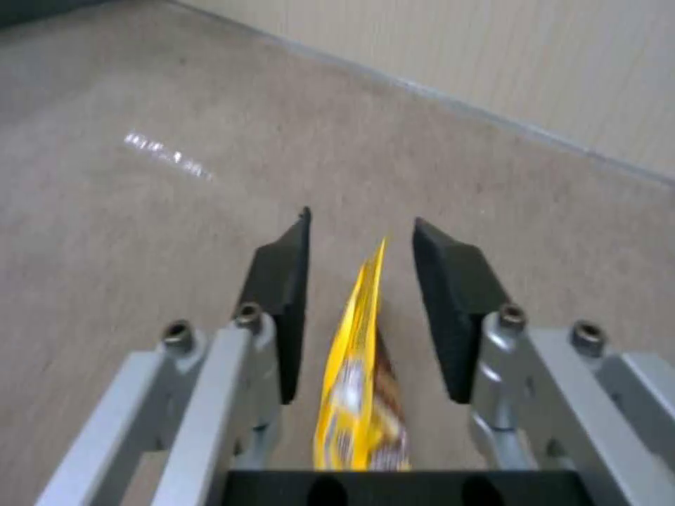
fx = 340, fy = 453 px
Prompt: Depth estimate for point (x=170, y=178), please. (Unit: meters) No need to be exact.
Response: Approximately 0.37 meters.

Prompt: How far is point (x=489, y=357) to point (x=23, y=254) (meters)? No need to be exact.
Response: Approximately 0.36 meters.

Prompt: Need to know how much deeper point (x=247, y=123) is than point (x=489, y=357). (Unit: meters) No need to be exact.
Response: Approximately 0.38 meters.

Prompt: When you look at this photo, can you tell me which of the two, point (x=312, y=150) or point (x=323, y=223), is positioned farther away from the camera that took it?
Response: Point (x=312, y=150).

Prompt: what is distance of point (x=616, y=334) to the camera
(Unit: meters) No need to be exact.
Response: Approximately 0.32 meters.

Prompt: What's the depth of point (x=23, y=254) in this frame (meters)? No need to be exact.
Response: Approximately 0.28 meters.

